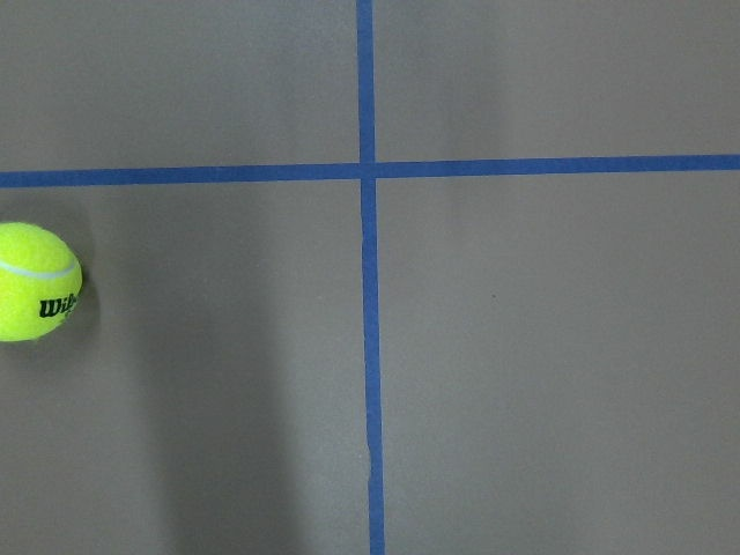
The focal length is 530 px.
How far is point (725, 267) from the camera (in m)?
0.36
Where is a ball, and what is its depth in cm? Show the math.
Pixel: (39, 268)
Edge pixels: (41, 228), (41, 335)
Apparent size = 335 - 228 = 107 px
Real size ~ 6.1 cm
Distance = focal length * real size / apparent size = 530 * 6.1 / 107 = 30.2 cm
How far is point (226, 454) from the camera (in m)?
0.35
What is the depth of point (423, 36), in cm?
33.9
